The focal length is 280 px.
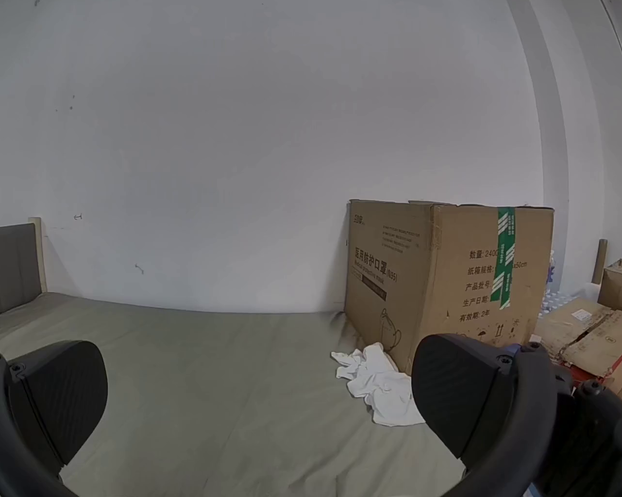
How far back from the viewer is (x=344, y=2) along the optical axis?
0.990 metres

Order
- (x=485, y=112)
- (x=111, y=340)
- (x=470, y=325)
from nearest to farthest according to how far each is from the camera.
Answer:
1. (x=470, y=325)
2. (x=111, y=340)
3. (x=485, y=112)

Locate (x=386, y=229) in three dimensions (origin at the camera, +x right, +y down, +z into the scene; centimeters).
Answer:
(23.5, -5.4, 84.1)

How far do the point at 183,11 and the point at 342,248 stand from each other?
1369mm

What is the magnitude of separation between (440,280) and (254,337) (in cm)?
64.8

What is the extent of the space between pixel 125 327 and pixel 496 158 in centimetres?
194.2

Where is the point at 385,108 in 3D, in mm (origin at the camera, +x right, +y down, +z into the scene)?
(360, -617, 1127)

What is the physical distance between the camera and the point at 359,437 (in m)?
0.520

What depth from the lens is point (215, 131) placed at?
3.349 ft

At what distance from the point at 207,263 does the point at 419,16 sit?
1.670 meters

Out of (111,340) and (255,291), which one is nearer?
(111,340)

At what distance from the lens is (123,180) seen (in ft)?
3.222

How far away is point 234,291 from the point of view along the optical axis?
45.63 inches

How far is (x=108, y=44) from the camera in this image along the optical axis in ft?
2.692

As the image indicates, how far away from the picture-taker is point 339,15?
1.002 m

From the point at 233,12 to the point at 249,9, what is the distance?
0.260ft

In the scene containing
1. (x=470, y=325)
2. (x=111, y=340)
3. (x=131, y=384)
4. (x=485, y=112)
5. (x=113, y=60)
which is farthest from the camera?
(x=485, y=112)

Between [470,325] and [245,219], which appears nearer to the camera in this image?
[470,325]

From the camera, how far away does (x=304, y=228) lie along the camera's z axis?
3.825 ft

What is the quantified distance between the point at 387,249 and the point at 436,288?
239mm

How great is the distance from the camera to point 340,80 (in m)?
1.069

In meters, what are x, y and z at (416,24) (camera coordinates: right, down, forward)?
(0.623, -1.128, 1.068)

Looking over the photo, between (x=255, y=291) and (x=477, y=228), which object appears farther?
(x=255, y=291)
